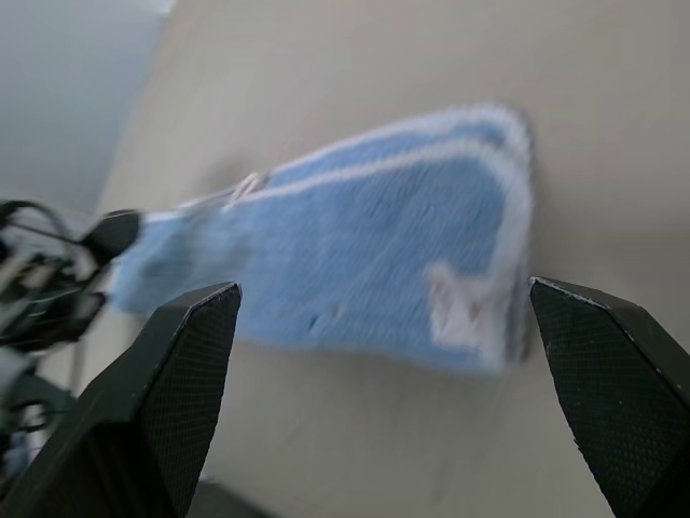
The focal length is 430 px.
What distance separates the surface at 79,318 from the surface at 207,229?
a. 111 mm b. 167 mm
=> a.
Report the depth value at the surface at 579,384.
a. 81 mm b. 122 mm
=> a.
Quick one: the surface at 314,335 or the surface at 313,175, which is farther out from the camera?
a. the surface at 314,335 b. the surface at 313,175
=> b.
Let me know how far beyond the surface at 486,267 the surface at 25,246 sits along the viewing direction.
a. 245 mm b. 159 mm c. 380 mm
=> b.
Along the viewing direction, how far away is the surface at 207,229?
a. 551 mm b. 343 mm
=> b.
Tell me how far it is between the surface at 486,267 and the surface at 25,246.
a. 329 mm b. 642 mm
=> a.
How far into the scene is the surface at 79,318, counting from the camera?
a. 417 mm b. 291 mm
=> b.
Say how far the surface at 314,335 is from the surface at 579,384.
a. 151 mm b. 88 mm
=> a.
